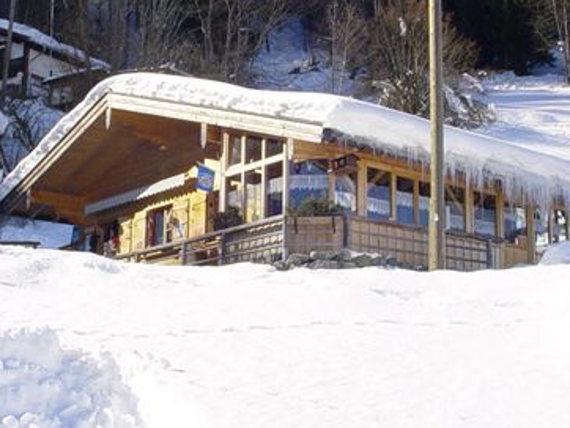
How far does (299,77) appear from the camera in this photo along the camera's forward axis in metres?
46.7

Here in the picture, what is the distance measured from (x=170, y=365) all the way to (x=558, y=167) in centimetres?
1131

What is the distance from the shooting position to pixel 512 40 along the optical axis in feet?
171

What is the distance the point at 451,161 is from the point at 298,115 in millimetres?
2658

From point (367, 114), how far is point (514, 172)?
2.99 m

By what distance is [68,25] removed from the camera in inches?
1537

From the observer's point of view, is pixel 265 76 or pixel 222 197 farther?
pixel 265 76

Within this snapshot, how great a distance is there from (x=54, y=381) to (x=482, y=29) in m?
49.2

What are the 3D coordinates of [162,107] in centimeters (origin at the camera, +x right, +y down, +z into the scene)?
(-206, -180, 1665)

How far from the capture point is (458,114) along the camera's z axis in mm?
35790

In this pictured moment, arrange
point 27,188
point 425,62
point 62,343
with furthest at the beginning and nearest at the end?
point 425,62 > point 27,188 > point 62,343

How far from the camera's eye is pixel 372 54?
4196cm

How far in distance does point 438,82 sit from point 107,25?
2654 cm

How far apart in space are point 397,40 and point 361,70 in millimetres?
4336

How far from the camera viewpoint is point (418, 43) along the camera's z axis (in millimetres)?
38826

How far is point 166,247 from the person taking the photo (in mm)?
17029

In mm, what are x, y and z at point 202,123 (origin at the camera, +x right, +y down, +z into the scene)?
(-1379, -1512, 16413)

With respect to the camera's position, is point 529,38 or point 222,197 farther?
point 529,38

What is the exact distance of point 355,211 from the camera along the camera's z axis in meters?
15.5

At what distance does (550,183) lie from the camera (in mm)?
16279

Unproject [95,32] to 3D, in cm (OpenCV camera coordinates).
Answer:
(-736, -706, 3814)

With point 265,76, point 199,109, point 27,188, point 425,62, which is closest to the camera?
point 199,109

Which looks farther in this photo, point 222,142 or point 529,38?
point 529,38
